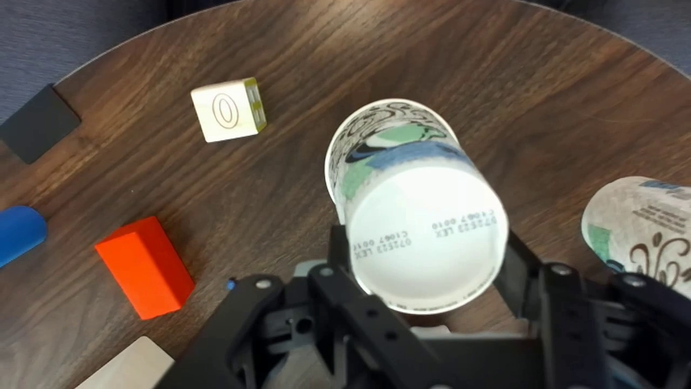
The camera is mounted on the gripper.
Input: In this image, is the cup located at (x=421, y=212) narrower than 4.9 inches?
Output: Yes
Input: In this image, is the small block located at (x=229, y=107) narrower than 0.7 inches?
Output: No
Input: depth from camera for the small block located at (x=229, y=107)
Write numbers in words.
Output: Nine inches
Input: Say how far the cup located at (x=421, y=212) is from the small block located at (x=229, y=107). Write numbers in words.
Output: Five inches
